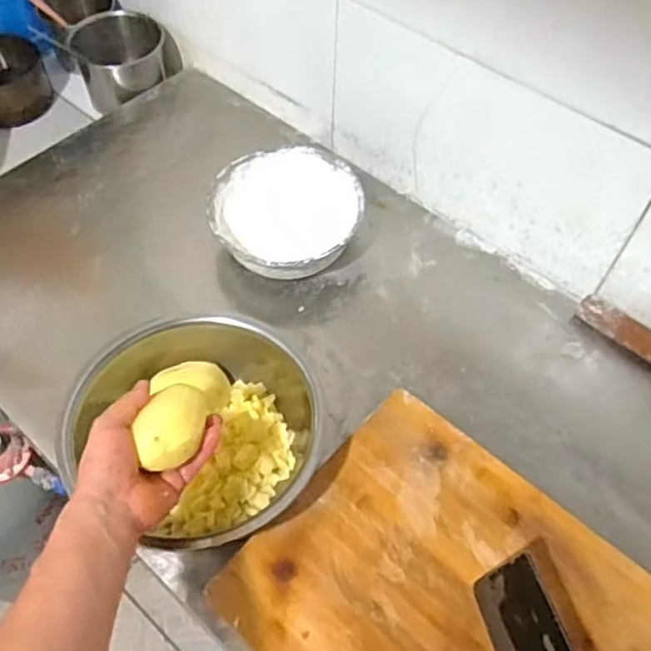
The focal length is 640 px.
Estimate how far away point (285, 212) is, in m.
0.81
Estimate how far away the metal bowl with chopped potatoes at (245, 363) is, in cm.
69.2
